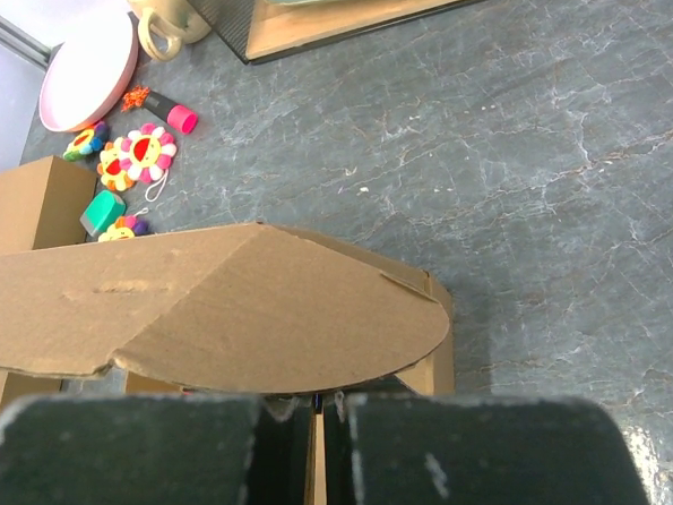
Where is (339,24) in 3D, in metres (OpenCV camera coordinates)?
(0.003, -0.227, 0.437)

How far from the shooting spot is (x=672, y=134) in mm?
294

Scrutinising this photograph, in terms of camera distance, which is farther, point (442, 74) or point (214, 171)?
point (214, 171)

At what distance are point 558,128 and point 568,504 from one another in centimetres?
35.1

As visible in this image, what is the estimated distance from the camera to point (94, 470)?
30mm

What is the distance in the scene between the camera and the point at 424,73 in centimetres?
39.3

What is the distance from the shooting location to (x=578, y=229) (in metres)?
0.303

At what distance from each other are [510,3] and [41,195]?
53.2cm

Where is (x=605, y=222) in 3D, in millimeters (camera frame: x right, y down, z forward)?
(180, -20, 297)

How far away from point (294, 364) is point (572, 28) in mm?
374

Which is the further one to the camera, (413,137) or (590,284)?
(413,137)

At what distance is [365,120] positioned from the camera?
1.336 feet

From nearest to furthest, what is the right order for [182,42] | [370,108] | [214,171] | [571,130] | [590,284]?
[590,284] < [571,130] < [370,108] < [214,171] < [182,42]

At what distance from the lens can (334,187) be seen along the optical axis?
0.402 metres

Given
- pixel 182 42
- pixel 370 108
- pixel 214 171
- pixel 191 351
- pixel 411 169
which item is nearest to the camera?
pixel 191 351

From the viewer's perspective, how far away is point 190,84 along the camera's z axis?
541 mm

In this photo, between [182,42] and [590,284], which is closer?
[590,284]

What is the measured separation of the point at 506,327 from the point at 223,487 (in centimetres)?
30.5

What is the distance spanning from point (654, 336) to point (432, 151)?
0.663 ft

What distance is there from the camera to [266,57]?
0.484 m

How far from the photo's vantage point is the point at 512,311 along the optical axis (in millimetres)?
307

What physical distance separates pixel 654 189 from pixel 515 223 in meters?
0.087

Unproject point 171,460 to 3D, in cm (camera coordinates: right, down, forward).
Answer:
(-1.2, 1.5, 3.0)
